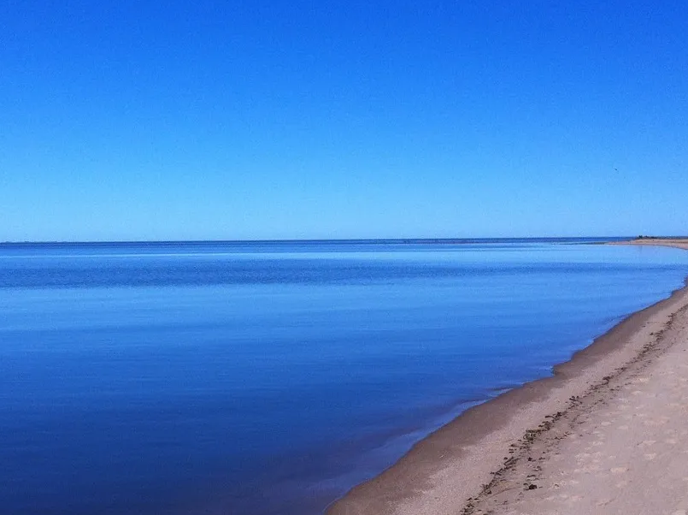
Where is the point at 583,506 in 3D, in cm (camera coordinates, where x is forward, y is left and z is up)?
(726, -230, -241)

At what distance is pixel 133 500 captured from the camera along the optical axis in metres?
8.52

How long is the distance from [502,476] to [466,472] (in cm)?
59

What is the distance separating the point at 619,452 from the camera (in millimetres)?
9008

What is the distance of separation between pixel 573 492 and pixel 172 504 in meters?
4.41

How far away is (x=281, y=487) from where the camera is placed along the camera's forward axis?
9.05 metres

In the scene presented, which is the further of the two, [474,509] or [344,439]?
[344,439]

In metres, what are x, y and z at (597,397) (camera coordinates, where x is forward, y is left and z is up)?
(12.57, -4.21, -2.34)

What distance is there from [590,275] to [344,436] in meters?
47.4

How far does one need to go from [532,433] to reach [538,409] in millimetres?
1873

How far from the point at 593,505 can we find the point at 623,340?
13.8 meters

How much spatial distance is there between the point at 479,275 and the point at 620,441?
4812 centimetres

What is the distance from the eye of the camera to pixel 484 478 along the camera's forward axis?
881 centimetres

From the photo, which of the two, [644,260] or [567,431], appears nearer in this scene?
[567,431]

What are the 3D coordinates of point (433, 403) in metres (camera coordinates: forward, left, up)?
(13.44, -1.60, -2.63)

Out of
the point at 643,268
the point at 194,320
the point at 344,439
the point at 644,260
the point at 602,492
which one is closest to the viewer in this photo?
the point at 602,492

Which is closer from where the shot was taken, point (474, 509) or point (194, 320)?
point (474, 509)

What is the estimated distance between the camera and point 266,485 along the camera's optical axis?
9.11 meters

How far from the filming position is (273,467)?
9817 millimetres

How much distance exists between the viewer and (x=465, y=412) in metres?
12.6

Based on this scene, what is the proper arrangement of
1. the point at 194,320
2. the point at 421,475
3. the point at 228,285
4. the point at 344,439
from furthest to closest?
the point at 228,285 → the point at 194,320 → the point at 344,439 → the point at 421,475

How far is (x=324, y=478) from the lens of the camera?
30.8ft

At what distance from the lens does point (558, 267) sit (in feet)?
224
